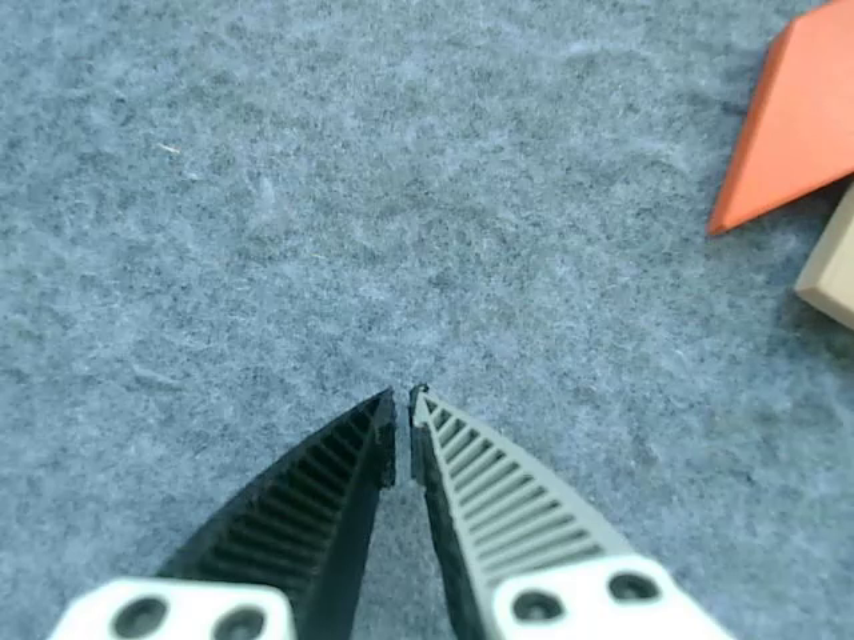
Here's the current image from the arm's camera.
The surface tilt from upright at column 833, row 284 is 87°.
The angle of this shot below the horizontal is 85°.
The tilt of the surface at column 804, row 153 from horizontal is 9°.
